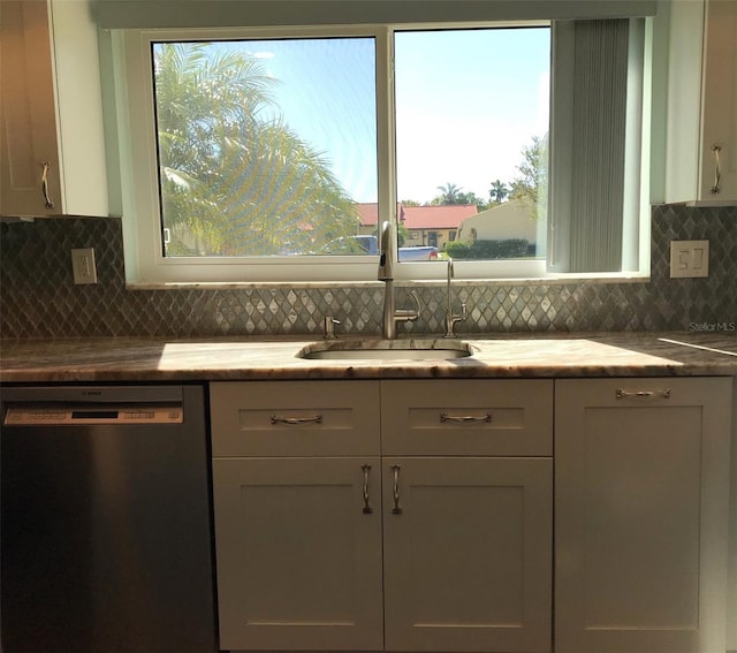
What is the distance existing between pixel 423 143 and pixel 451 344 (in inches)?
29.3

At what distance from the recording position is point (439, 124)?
2227 mm

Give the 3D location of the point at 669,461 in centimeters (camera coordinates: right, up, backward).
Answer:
(78, -35, -161)

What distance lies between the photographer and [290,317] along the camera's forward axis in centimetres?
221

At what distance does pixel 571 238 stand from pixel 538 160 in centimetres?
31

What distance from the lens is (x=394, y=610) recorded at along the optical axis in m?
1.68

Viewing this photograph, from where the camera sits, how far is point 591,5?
2.03 m

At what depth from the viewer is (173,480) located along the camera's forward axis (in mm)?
1654

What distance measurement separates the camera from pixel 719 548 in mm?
1620

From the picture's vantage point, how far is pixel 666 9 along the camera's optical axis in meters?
2.02

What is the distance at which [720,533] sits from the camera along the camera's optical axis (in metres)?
1.62

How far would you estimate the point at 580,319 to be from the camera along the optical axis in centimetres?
215

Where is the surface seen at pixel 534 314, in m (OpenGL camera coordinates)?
(0.58, 0.04, -2.16)

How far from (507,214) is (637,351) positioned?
73 centimetres

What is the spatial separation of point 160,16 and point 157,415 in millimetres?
1361

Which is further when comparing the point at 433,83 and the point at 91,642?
the point at 433,83

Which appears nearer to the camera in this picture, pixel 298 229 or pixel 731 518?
pixel 731 518

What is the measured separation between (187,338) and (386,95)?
111 centimetres

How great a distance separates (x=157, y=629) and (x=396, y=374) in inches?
37.8

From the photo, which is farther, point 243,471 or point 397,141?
point 397,141

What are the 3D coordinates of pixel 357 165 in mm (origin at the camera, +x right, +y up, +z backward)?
(-39, 580, -2236)
